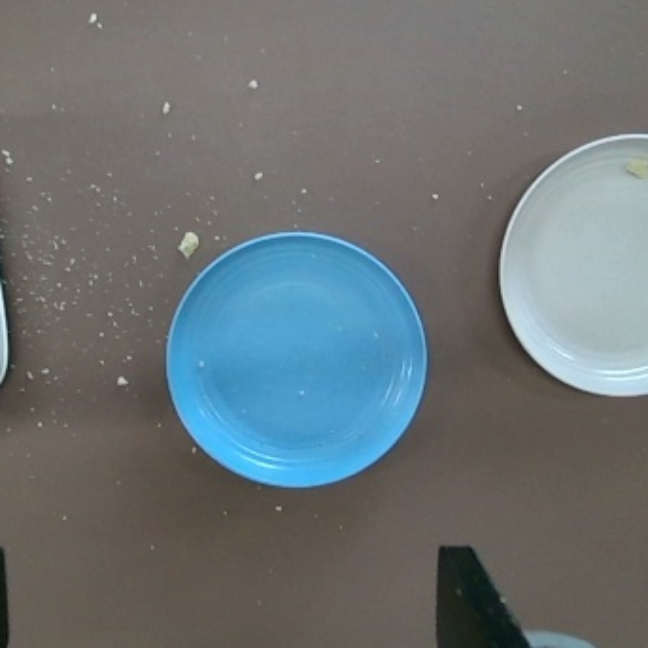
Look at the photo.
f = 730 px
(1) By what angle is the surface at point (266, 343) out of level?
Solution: ~3°
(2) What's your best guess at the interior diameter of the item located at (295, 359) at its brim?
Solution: ~183 mm
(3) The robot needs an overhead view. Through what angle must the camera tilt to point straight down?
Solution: ~10°
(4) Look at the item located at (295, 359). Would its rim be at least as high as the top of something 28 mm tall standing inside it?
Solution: no
